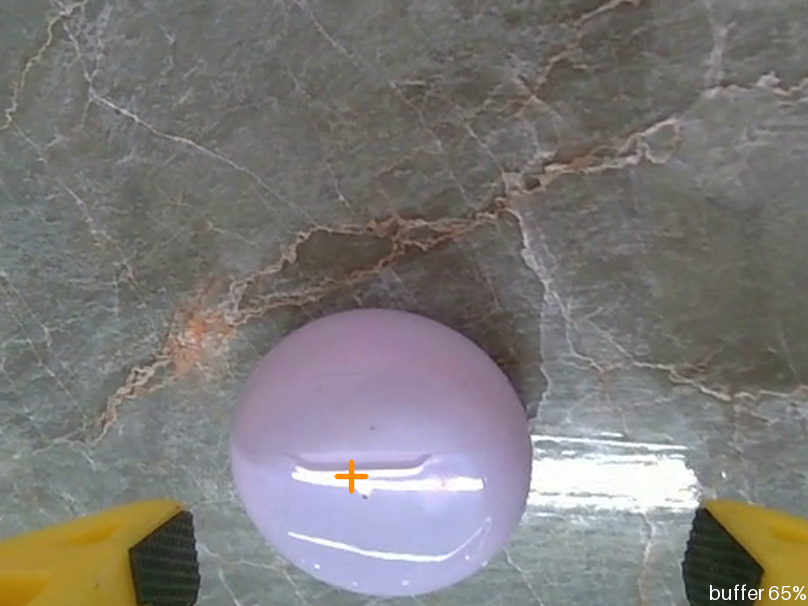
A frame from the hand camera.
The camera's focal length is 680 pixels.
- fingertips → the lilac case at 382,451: 0.6 inches
